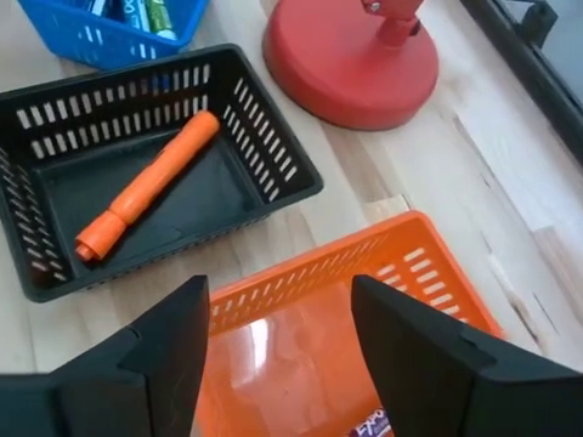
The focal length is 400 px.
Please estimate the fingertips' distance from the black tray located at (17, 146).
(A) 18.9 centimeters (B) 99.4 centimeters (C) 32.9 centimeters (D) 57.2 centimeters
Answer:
(A) 18.9 centimeters
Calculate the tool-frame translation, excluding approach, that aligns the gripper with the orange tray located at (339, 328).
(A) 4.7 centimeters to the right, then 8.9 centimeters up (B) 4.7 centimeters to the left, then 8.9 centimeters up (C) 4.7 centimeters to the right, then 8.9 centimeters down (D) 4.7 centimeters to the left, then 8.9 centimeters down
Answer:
(C) 4.7 centimeters to the right, then 8.9 centimeters down
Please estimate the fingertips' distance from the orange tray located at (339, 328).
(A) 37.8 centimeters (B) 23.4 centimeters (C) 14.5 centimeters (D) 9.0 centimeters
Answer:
(C) 14.5 centimeters
